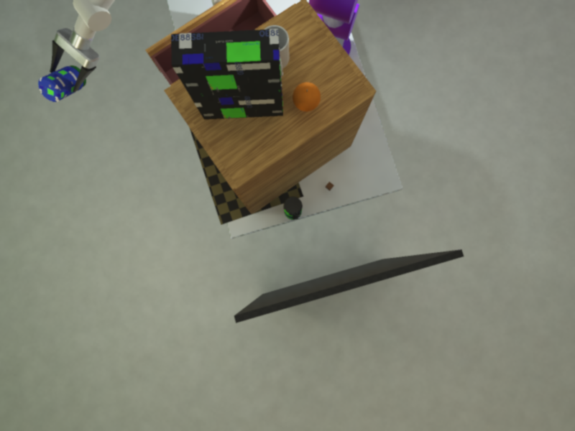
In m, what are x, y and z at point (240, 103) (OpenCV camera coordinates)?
(-0.105, -0.249, 0.930)

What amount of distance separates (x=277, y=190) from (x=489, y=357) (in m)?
1.47

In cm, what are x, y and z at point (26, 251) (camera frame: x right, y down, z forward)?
(-133.8, 18.6, 214.6)

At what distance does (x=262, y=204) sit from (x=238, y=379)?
1.08 metres

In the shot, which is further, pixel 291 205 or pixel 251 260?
pixel 251 260

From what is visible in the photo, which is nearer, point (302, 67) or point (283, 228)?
point (302, 67)

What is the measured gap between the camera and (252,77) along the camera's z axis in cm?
80.5

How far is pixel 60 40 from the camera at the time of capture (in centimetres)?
114.0

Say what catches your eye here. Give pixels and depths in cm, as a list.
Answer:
- box (231, 72): 78.1 cm
- jar (292, 207): 128.8 cm

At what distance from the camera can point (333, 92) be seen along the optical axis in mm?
1020

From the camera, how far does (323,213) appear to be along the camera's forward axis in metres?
2.15

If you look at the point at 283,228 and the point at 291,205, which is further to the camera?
the point at 283,228

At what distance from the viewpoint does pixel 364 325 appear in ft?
6.80

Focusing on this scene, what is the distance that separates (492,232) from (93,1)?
6.456 ft

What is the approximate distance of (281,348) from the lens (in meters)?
2.06

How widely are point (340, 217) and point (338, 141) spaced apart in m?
0.92

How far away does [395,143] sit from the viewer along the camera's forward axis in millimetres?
2189

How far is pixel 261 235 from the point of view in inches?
84.18
